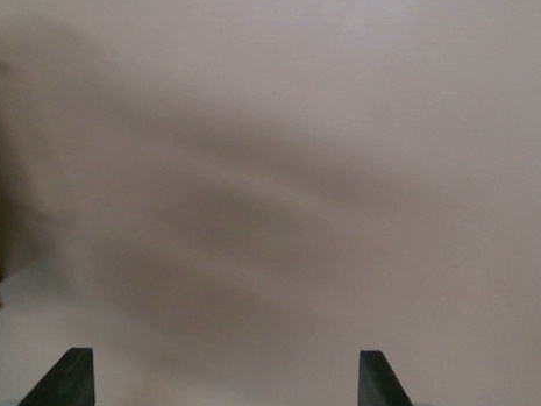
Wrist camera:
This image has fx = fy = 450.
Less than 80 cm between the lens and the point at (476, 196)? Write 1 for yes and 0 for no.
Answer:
1
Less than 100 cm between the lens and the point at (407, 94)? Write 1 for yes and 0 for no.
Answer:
1
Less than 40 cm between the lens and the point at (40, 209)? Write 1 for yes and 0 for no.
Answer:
0
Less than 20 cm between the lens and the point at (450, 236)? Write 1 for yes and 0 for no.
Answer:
0
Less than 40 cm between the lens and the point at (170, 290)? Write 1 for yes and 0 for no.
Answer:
0
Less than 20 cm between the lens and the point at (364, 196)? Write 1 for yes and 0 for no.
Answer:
0
